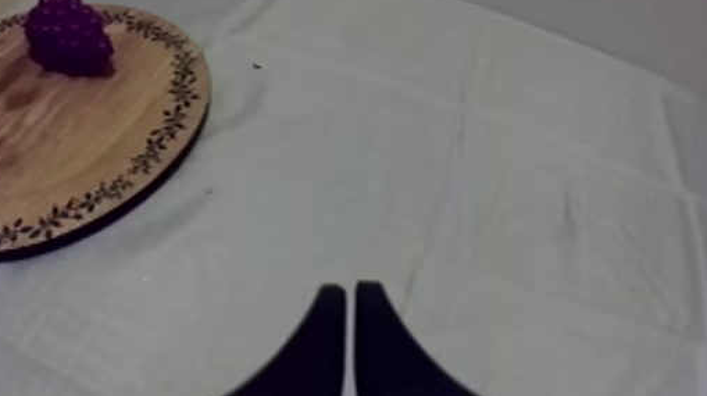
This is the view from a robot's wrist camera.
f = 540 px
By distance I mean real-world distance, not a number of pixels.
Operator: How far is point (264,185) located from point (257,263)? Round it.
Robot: 6 cm.
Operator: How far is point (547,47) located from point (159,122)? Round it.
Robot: 42 cm.
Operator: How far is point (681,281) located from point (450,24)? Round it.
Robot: 34 cm.
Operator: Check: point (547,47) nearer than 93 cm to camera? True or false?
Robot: True.
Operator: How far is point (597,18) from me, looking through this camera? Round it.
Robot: 56 cm.
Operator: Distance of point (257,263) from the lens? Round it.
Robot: 30 cm.
